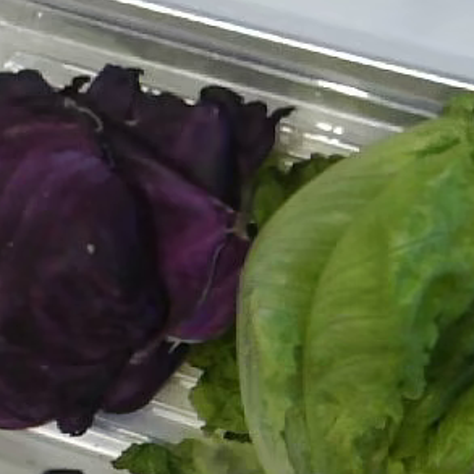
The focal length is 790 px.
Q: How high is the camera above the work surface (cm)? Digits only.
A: 25.5
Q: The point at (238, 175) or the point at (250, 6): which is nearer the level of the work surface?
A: point at (250, 6)
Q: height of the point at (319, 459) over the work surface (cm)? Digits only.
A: 4.3
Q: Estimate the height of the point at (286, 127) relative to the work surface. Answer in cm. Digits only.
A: 0.0
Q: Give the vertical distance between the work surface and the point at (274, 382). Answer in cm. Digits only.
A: 4.6
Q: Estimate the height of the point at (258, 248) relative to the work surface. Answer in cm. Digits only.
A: 4.0
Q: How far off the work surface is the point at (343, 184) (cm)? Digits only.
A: 5.1
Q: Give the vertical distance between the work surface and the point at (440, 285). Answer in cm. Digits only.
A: 6.6
